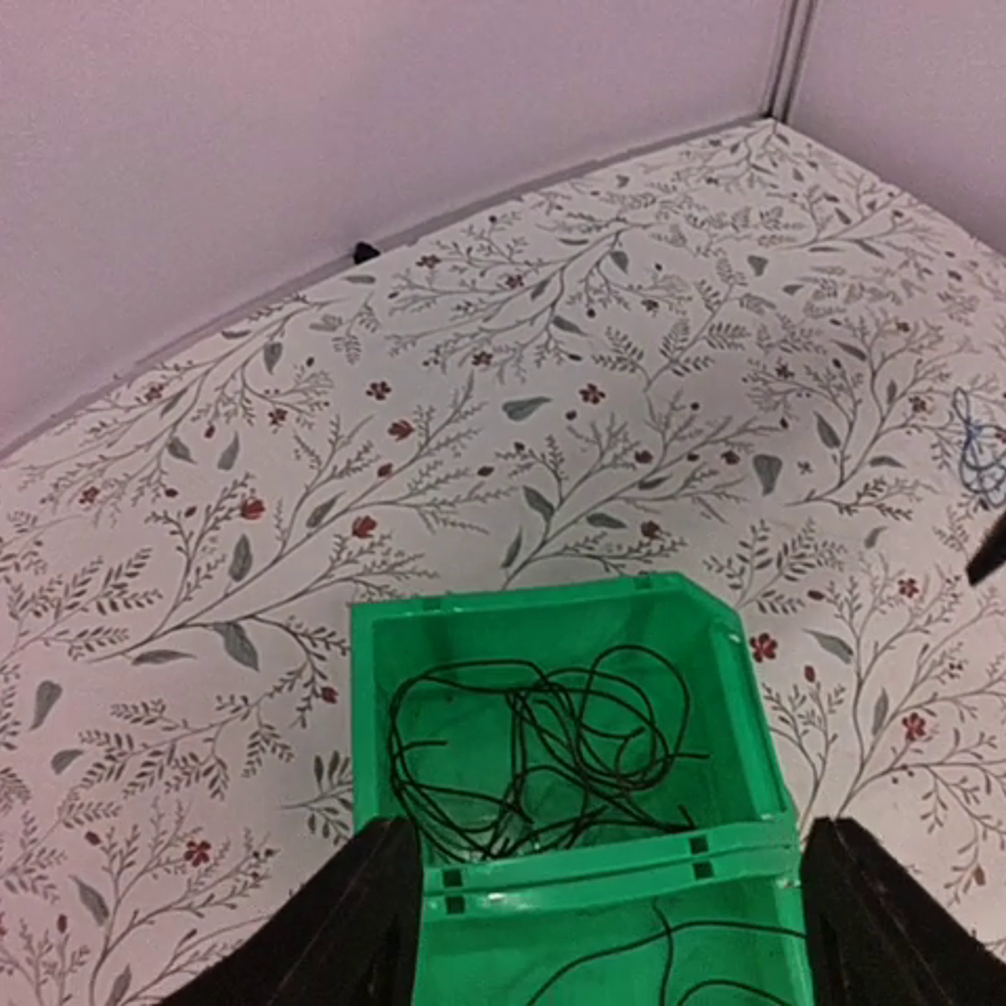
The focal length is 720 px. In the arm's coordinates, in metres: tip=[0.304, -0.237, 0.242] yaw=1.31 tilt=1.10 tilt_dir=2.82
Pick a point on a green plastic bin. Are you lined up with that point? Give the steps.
Green plastic bin: pixel (554, 627)
Spot straight below the gripper: (561, 918)
Error right in the picture ≈ -0.006 m
Error up in the picture ≈ 0.125 m
Picture right, in the arm's axes = (cos(yaw), sin(yaw)) = (cos(1.31), sin(1.31)) = (0.258, 0.966)
Picture up, in the arm's axes = (-sin(yaw), cos(yaw)) = (-0.966, 0.258)
Move = error right × picture right + error up × picture up = -0.006 × (0.258, 0.966) + 0.125 × (-0.966, 0.258) = (-0.122, 0.026) m
New position = tip + move = (0.304, -0.237) + (-0.122, 0.026) = (0.182, -0.211) m
Length of the move = √((-0.122)² + 0.026²) = 0.125 m
Lined up (within 0.02 m)? 0.125 ≥ 0.02, so no
